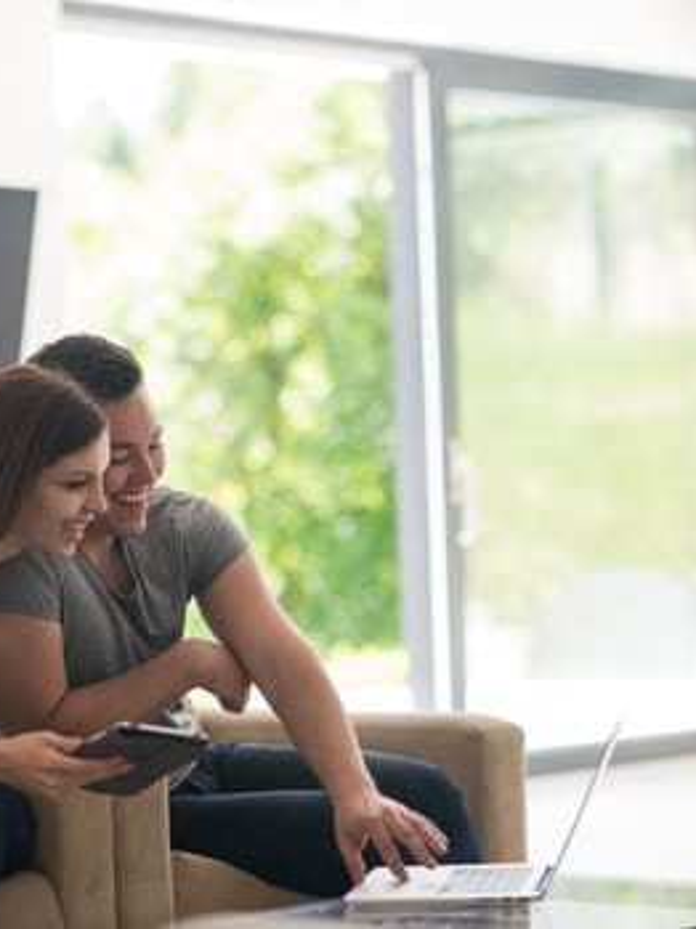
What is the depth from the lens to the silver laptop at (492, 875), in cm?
313.5
